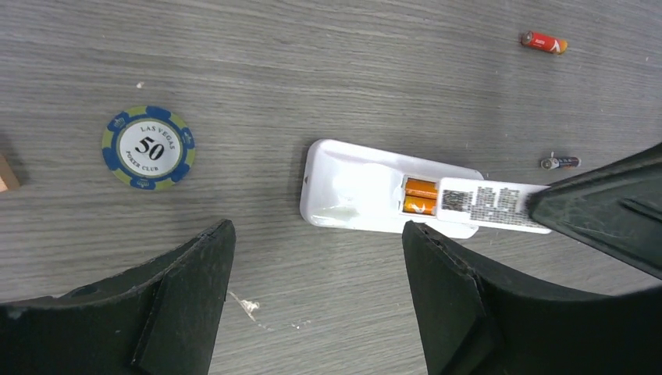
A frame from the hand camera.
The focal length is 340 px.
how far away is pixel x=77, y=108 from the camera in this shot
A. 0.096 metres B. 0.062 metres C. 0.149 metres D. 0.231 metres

C.

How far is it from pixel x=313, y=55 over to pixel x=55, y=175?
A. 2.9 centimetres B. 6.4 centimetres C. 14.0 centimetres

C.

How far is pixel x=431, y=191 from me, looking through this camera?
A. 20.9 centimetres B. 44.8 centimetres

A.

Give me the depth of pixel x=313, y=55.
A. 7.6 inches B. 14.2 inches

A.

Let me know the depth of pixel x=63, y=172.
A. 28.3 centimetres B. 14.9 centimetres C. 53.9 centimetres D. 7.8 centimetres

B.

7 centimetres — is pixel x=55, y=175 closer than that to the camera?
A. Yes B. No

B.

